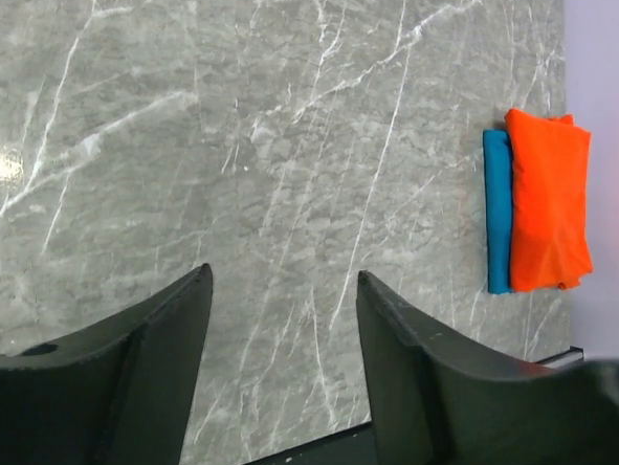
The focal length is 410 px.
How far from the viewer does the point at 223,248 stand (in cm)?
34.0

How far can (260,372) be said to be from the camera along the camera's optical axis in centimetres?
35.9

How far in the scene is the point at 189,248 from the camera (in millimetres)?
323

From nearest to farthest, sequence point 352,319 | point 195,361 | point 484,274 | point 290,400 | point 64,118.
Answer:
point 195,361
point 64,118
point 290,400
point 352,319
point 484,274

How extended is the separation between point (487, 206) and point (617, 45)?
37.8 centimetres

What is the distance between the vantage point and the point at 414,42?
474mm

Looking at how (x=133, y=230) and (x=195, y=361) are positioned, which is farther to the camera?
(x=133, y=230)

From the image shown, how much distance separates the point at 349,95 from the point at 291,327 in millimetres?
237

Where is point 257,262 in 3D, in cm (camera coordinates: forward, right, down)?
(35.7, -4.6, 2.6)

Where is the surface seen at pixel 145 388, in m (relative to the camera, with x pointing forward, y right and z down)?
(0.086, -0.035, 0.033)

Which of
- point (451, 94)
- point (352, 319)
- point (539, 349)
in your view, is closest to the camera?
point (352, 319)

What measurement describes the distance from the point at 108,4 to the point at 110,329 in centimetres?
29.3

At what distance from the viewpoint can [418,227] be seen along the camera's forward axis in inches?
18.70

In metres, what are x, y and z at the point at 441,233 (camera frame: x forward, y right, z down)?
(0.498, 0.159, 0.001)

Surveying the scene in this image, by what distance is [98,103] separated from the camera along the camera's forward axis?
0.286 metres

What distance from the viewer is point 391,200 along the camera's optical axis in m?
0.450

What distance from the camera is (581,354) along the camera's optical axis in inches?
27.78

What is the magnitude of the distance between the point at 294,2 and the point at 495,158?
32.3 centimetres

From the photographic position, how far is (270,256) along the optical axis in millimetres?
365

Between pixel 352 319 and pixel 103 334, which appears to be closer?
pixel 103 334

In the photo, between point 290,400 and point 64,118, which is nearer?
point 64,118

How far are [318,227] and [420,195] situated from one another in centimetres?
15.0

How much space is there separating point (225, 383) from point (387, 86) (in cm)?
34.2
